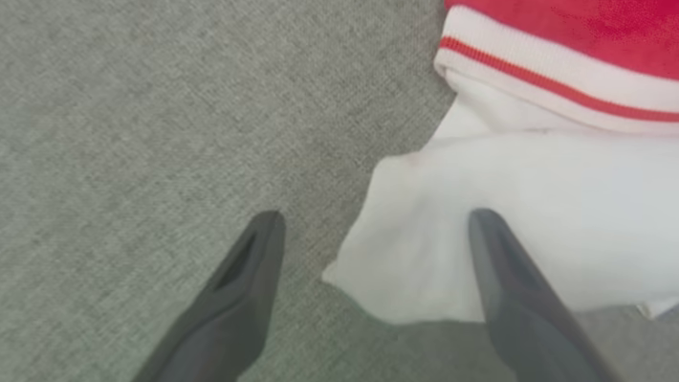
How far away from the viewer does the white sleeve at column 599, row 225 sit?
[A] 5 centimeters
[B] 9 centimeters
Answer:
B
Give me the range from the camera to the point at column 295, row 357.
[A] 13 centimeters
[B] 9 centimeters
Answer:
A
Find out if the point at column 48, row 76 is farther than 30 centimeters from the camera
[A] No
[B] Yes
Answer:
A
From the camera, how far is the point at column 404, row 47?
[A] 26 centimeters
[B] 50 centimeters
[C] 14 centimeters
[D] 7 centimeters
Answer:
C
